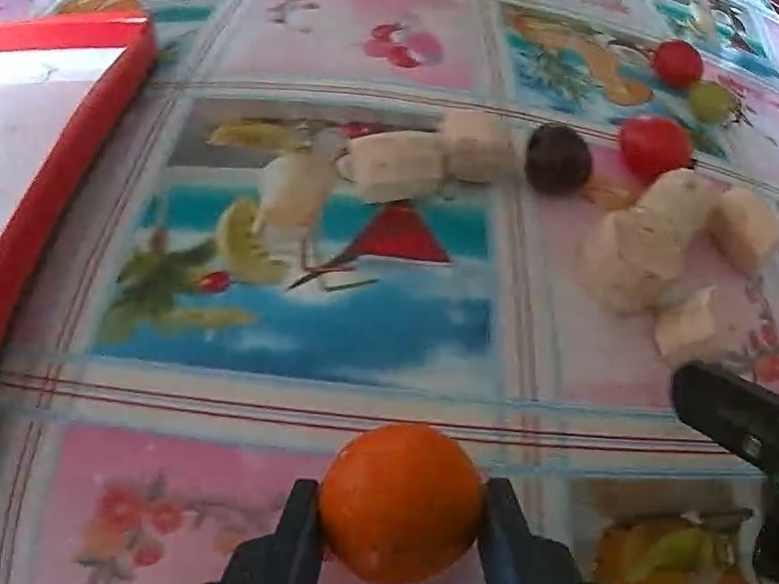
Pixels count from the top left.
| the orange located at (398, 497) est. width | 3 cm |
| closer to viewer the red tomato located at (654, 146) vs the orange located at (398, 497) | the orange |
